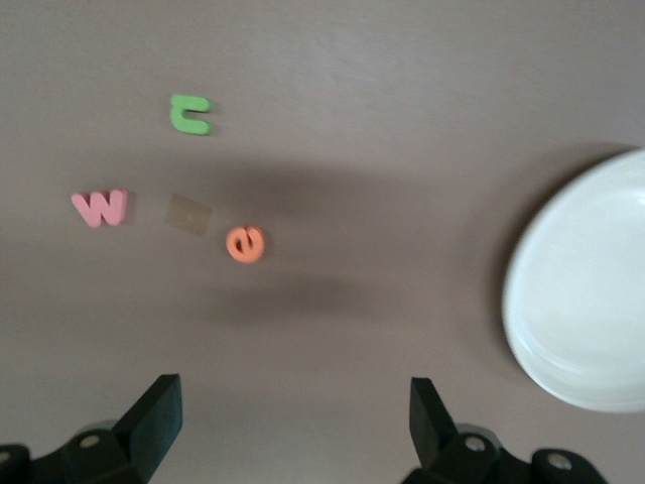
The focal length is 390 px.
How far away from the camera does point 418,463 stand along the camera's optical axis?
338 millimetres

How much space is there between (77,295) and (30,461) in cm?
22.0

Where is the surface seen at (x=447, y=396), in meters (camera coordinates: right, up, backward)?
(0.101, -0.126, -0.320)

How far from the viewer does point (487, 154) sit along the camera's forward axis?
0.874 ft

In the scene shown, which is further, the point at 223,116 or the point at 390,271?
the point at 390,271

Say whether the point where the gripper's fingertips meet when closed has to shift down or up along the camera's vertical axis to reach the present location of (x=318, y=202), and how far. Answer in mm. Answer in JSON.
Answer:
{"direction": "up", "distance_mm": 89}

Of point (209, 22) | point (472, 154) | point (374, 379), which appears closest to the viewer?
point (209, 22)

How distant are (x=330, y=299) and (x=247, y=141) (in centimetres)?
12.9

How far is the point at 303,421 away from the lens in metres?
0.327

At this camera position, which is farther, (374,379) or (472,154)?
(374,379)

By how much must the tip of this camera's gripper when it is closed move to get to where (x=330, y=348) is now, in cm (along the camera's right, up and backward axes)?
(1.5, -2.3, -14.4)

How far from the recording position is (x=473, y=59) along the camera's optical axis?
25.0 cm

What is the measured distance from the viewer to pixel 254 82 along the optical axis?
9.97 inches

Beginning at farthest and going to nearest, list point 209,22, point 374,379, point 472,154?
point 374,379
point 472,154
point 209,22

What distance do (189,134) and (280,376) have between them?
0.196 metres

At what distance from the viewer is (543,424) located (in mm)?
328

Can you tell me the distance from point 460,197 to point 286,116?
0.434ft

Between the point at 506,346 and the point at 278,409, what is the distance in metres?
0.192

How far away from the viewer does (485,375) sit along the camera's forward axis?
1.030ft

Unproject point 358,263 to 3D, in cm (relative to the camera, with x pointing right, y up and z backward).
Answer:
(2.4, -1.5, -28.8)

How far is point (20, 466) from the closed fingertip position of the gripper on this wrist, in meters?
0.093

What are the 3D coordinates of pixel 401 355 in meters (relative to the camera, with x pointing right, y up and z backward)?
(0.061, -0.089, -0.309)

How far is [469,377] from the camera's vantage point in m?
0.315

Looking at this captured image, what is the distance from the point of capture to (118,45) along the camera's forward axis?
0.809 feet

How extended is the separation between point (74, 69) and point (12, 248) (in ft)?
0.455

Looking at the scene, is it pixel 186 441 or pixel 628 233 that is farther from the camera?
pixel 186 441

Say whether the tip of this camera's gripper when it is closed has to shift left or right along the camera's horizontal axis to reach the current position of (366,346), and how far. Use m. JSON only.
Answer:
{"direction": "right", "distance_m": 0.043}
